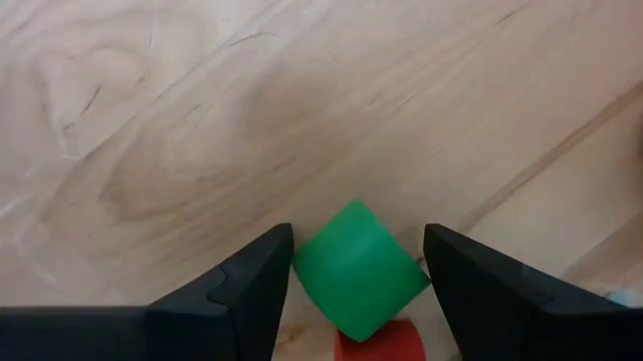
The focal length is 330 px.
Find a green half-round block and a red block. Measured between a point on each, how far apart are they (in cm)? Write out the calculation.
Green half-round block: at (363, 277), depth: about 9.7 cm
Red block: at (394, 344), depth: about 11.0 cm
Difference across the image: about 2.9 cm
Depth difference = 11.0 - 9.7 = 1.3 cm
Distance = sqrt(difference across the image^2 + depth difference^2) = sqrt(2.9^2 + 1.3^2) = 3.2 cm
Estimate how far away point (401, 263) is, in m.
0.098
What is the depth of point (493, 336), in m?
0.069
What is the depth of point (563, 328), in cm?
5.1
